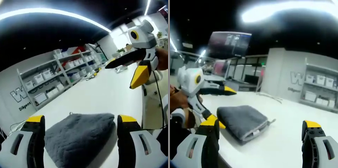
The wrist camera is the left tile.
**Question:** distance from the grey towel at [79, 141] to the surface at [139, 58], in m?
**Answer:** 0.3 m

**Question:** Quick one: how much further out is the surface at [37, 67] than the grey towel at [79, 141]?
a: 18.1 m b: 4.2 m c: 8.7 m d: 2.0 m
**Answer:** d

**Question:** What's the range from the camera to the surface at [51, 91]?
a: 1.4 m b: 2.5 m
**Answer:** b

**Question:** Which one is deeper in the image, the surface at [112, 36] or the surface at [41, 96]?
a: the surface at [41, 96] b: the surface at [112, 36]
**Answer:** b

